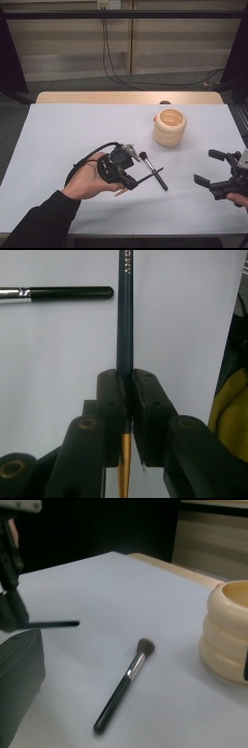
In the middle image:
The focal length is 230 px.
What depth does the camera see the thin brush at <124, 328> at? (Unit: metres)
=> 0.10 m, roughly.
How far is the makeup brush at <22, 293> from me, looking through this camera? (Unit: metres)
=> Looks like 0.18 m.
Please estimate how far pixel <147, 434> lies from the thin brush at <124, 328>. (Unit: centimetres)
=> Estimated: 5 cm.
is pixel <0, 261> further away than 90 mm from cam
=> yes
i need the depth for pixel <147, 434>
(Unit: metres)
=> The depth is 0.07 m.
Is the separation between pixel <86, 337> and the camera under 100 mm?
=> no
